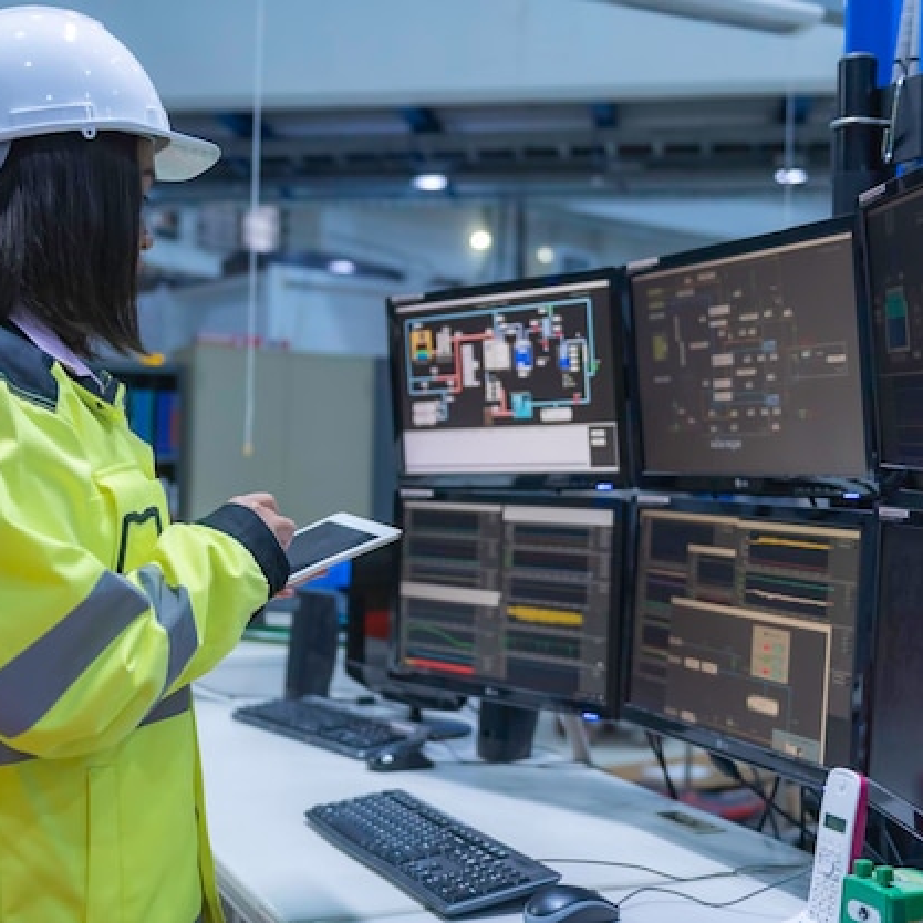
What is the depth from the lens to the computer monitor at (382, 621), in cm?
239.8
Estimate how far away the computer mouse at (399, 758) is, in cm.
206.4
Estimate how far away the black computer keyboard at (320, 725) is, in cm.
228.5
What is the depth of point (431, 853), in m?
1.520
